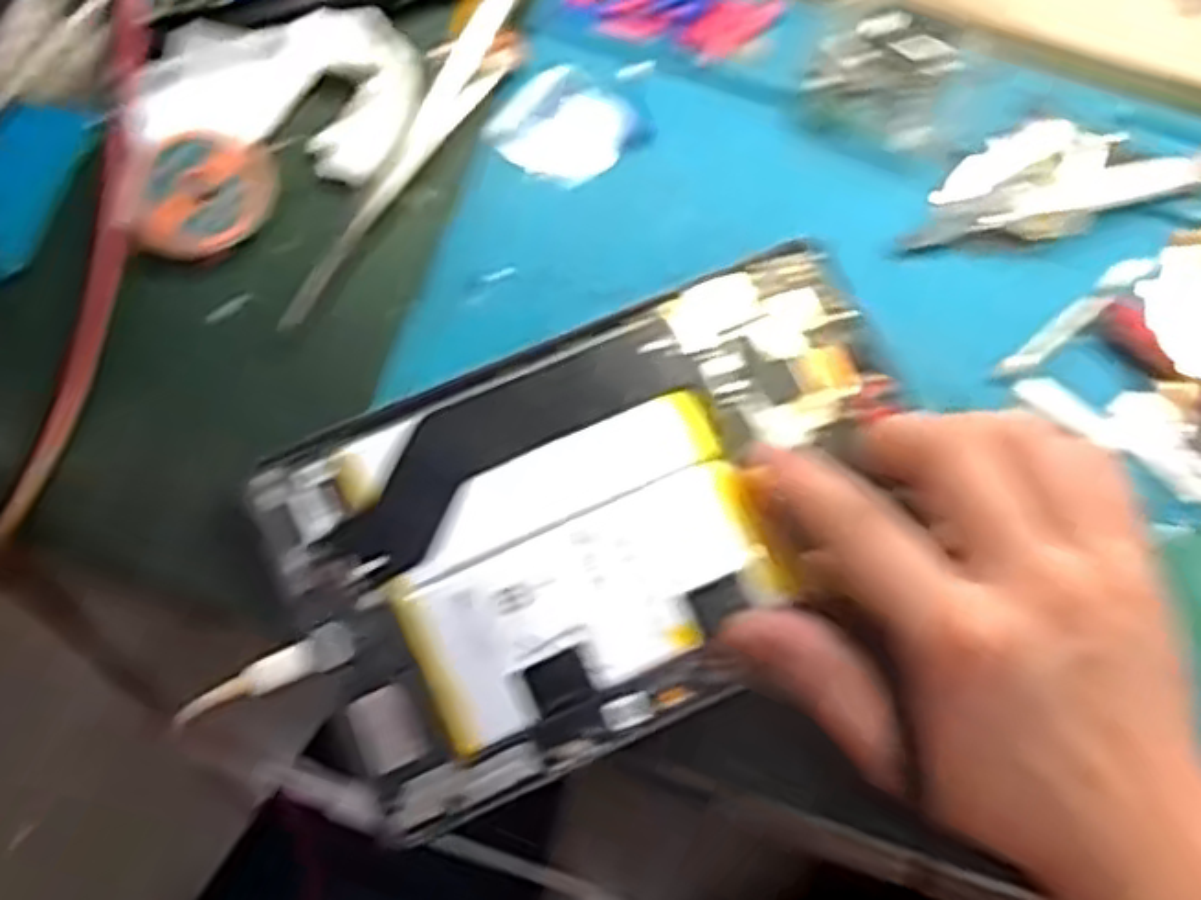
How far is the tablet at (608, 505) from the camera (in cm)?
36.7
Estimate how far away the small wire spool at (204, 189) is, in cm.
40.2
